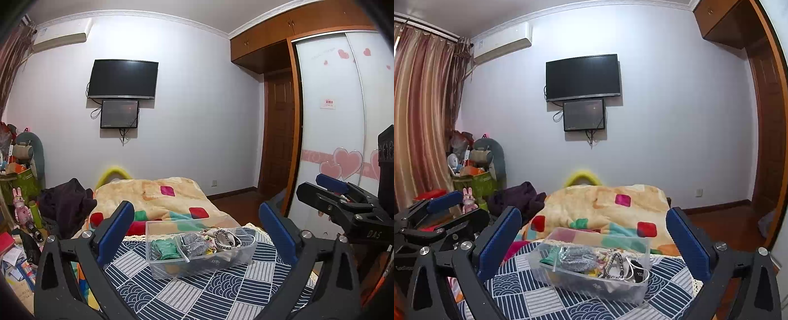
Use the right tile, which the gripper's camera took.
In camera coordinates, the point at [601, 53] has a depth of 152.1 cm.
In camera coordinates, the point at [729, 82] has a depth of 136.7 cm.
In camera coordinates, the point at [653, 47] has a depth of 144.1 cm.
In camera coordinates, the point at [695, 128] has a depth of 152.4 cm.
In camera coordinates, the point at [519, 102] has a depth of 170.2 cm.
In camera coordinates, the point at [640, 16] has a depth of 138.2 cm.
